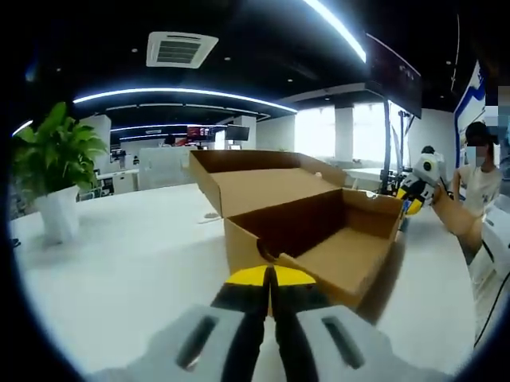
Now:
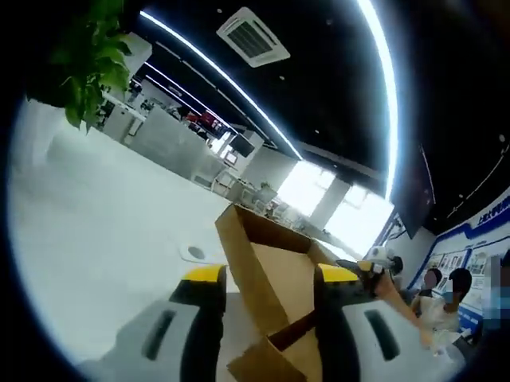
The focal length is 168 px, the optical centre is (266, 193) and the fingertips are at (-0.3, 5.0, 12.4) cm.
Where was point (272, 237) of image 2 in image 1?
[248, 164]
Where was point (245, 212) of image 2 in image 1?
[201, 153]
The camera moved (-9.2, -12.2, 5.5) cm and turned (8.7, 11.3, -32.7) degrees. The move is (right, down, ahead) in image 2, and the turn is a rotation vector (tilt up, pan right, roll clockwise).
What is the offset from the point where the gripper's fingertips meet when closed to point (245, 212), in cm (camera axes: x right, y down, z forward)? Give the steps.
Same point in image 1: (201, 153)
Lens distortion: too large to triangulate
Depth by eye ~ 20.8 cm
Right of the camera = (x - centre x) * depth / focal length = (245 - 266) * 20.8 / 168 = -2.6 cm
Down from the camera = (y - centre y) * depth / focal length = (212 - 193) * 20.8 / 168 = 2.4 cm
From the fingertips = (right, down, depth) - fingertips = (-2.6, 2.4, 20.8) - (-0.3, 5.0, 12.4) = (-2.3, -2.6, 8.4) cm
Would the fingertips close on that exact spot? no
